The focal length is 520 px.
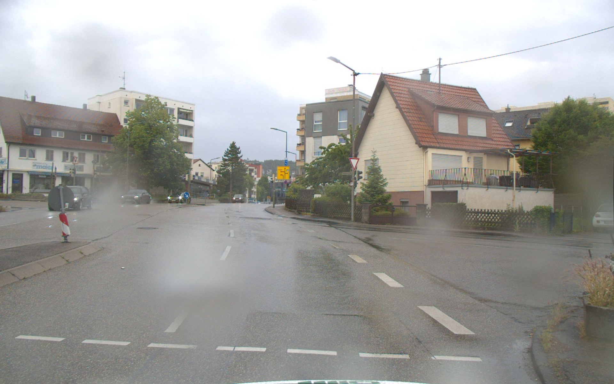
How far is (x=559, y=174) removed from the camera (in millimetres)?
38094

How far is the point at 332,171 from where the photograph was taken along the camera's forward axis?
4063cm

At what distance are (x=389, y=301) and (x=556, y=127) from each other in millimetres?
34936

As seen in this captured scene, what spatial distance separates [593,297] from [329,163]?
3517 centimetres

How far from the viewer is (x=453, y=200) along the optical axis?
28.9 meters

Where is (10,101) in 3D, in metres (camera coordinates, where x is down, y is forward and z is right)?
(-11.39, 70.61, -41.21)

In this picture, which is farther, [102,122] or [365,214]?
[102,122]

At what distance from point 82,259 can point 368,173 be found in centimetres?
2139

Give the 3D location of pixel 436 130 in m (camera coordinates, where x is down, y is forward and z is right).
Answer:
(-3.45, 31.84, 7.67)

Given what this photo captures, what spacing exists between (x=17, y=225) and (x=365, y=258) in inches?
321

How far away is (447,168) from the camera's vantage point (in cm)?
3134

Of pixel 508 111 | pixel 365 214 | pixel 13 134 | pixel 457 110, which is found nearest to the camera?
pixel 365 214

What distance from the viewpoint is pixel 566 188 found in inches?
1683

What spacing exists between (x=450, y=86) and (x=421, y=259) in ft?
86.5

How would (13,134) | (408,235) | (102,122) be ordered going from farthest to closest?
(102,122) > (13,134) > (408,235)

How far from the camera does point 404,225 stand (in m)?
25.9

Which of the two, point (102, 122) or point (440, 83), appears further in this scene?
point (102, 122)

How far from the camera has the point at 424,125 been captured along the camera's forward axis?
31.9 m

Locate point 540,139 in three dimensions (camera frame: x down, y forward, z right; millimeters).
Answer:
(-3498, 38346, 16954)

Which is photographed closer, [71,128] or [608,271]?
[608,271]

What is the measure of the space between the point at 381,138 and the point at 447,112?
460 cm

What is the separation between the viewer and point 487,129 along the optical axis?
33.9 m

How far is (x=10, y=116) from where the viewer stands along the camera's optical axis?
68.7 meters
